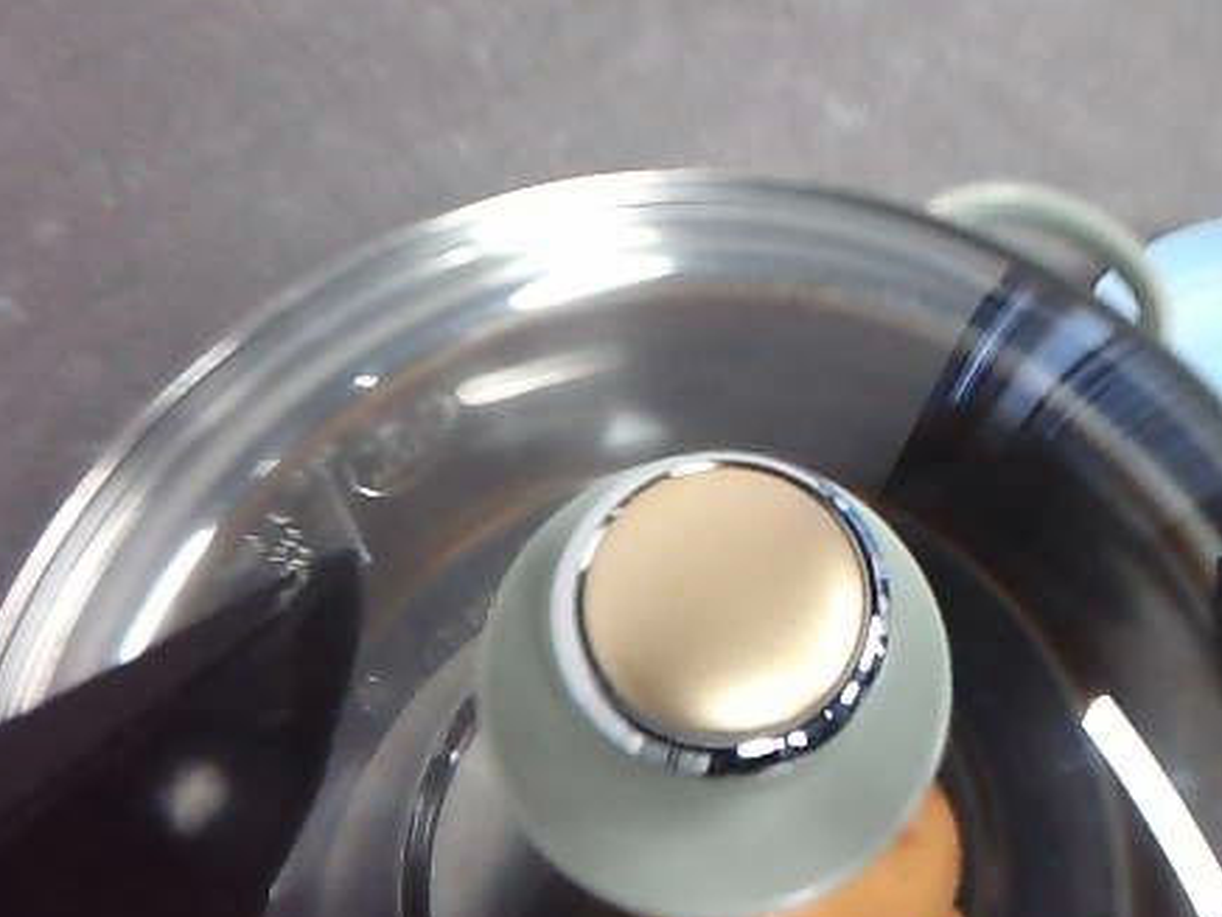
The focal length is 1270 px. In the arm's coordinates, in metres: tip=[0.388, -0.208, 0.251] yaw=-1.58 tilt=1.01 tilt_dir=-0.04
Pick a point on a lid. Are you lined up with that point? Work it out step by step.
Lid: pixel (553, 340)
Where the gripper would land if lowered straight down: (780, 739)
Gap right in the image ≈ -0.049 m
Gap up in the image ≈ 0.111 m
Image right, in the arm's axes = (cos(yaw), sin(yaw)) = (cos(-1.58), sin(-1.58)) = (-0.009, -1.000)
Image up, in the arm's axes = (-sin(yaw), cos(yaw)) = (1.000, -0.009)
Move = gap right × image right + gap up × image up = -0.049 × (-0.009, -1.000) + 0.111 × (1.000, -0.009) = (0.111, 0.048) m
Target = tip + move = (0.388, -0.208) + (0.111, 0.048) = (0.499, -0.160) m
Distance to move = √(0.111² + 0.048²) = 0.121 m
Lined up (within 0.02 m)? 0.121 ≥ 0.02, so no
